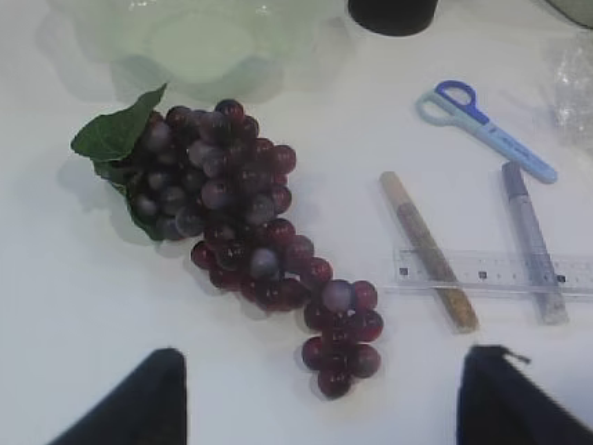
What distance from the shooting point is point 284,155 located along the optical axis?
41.8 centimetres

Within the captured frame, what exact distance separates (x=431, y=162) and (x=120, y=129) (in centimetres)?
22.7

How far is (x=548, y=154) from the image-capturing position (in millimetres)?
519

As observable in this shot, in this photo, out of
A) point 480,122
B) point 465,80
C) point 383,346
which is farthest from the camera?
point 465,80

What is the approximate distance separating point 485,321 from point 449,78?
0.781 ft

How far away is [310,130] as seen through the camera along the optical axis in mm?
517

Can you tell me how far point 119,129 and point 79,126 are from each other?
0.10 metres

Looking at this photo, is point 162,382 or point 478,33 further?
point 478,33

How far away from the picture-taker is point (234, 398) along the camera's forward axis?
1.241 ft

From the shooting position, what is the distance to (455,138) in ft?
1.71

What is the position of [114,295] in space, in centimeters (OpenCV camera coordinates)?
(-11.0, 4.4, 41.5)

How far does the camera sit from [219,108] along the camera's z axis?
1.363 feet

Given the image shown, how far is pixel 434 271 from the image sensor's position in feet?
1.40

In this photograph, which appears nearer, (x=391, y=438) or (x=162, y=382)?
(x=162, y=382)

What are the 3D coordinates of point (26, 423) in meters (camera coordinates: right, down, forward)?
(-0.141, 0.105, 0.364)

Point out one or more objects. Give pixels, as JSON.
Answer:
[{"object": "clear ruler", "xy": [517, 275]}]

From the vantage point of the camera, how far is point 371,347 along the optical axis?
14.79 inches

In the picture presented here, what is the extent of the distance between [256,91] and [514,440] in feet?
1.55
